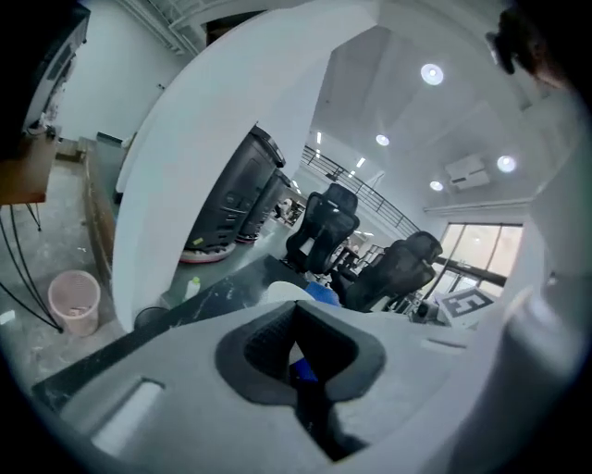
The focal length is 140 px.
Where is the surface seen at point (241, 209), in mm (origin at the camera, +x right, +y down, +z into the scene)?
(-431, -203, 1067)

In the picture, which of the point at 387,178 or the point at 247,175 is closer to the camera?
the point at 247,175

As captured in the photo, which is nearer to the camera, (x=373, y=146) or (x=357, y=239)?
(x=373, y=146)

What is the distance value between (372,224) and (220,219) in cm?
686.2

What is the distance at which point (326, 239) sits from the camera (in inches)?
49.08

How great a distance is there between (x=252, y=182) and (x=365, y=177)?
7293mm

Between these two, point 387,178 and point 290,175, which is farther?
point 387,178

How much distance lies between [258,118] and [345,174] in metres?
6.938

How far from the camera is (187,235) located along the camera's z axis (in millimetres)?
530

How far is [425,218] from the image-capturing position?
231.33 inches

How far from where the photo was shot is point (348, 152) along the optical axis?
19.782 ft

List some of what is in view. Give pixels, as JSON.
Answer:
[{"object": "white ceramic mug", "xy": [282, 291]}]

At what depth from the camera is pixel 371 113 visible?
13.503 feet

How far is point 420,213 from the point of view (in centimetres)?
592.1

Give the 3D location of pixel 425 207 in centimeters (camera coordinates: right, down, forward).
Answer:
(661.4, -139.4, 557.7)

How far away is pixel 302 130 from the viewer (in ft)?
8.512

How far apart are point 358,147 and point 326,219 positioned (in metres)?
6.499

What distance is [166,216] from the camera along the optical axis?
1.302 ft
